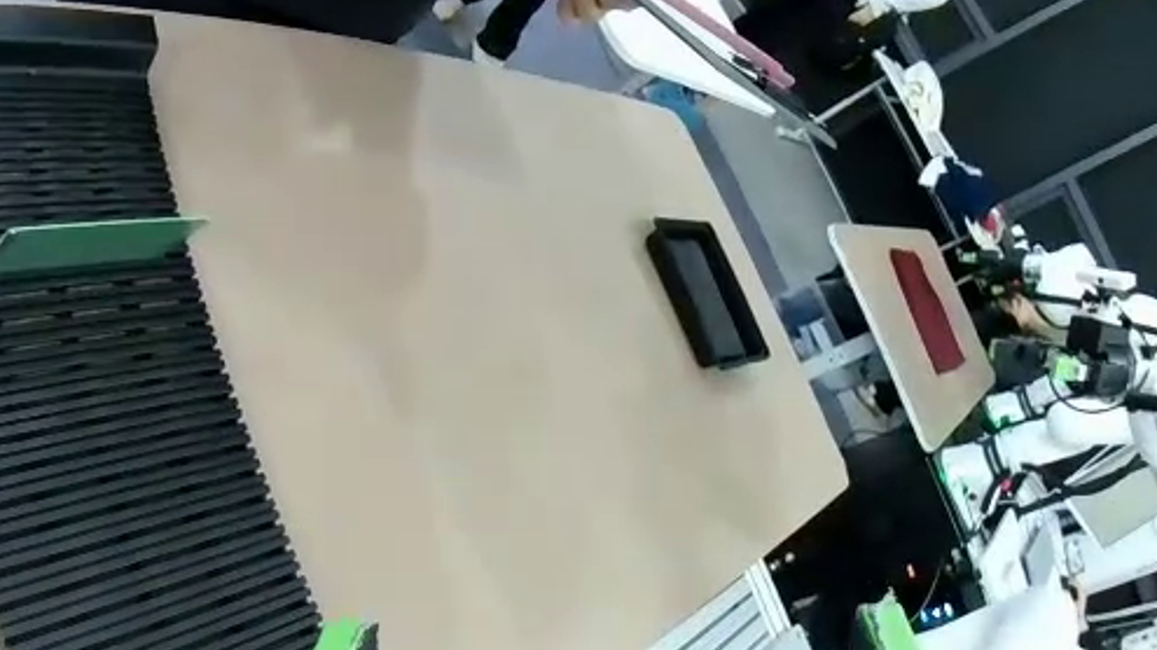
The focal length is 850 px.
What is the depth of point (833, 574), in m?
2.189
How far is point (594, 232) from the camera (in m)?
0.876
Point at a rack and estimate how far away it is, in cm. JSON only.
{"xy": [106, 503], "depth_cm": 37.0}
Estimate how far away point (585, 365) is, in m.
0.775
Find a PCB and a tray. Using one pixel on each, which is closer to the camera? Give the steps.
PCB: pixel (92, 249), depth ~ 37.9 cm
Tray: pixel (709, 295), depth ~ 99.9 cm
Compare the depths: 37.9 < 99.9
Closer: PCB
